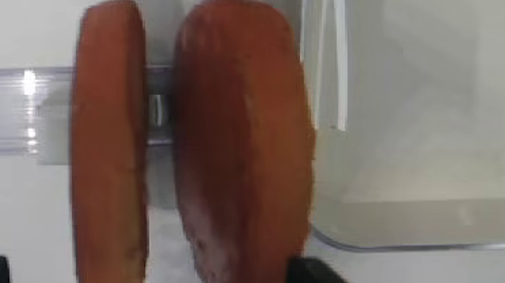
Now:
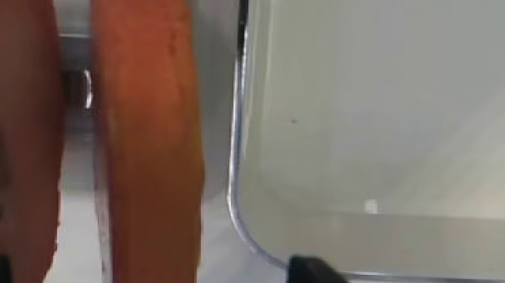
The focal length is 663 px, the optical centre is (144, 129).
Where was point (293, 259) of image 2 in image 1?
on the gripper
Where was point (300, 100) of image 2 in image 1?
[337, 112]
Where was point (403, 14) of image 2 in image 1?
[415, 37]
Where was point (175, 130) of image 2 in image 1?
[295, 109]
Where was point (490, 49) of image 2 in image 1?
[484, 62]
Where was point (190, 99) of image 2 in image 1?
[302, 88]
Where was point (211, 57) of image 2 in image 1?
hidden
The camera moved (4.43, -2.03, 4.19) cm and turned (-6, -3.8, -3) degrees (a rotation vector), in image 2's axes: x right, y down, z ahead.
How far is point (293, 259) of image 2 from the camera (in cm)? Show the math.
In image 1: it moves with the camera, so can't triangulate
Estimated depth ≈ 11.6 cm
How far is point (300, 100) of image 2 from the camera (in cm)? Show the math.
In image 1: (337, 112)
Lens distortion: small
Corrected for the turn = (337, 112) rotated by (6, 3.8, 3) degrees = (390, 53)
Shift in x = 390 − 300 = 90 px
Pixels from centre = 390 − 144 = 246 px
Depth = (focal length × move right − pixels from centre × move ahead) ÷ shift = (663 × 4.43 − 246 × 4.19) ÷ 90 = (2937.09 − 1030.74) ÷ 90 = 1906.35 ÷ 90 = 21.2 cm
